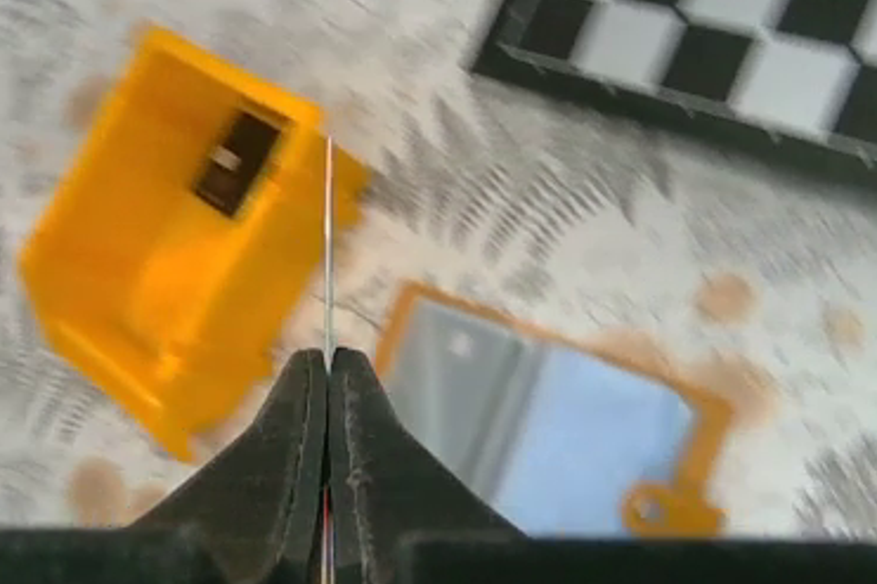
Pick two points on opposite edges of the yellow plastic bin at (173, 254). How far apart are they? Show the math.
Physical size ≈ 12.9 cm
Edge pixels: (65, 181), (291, 306)
Size in pixels = √((291 - 65)² + (306 - 181)²) = 258 px
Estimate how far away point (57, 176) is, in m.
0.582
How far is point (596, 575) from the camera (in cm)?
3.3
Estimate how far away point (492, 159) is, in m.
0.448
